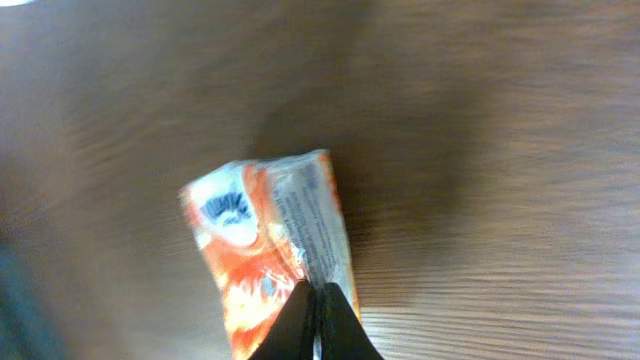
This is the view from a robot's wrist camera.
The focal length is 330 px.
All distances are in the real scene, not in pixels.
<question>What distance is there between the spot at (160, 196) and the spot at (199, 81)? A rough figure will do. Spell it out.</question>
<answer>Eight centimetres</answer>
<question>Estimate the distance that separates the spot at (94, 329) and the spot at (611, 318). A rough figure will do. Spell it out.</question>
<answer>Forty-four centimetres</answer>
<question>Judging from the image, how far is the spot at (192, 323) from the spot at (446, 69)? A rough figure will do. Spell it out.</question>
<answer>Twenty-one centimetres</answer>
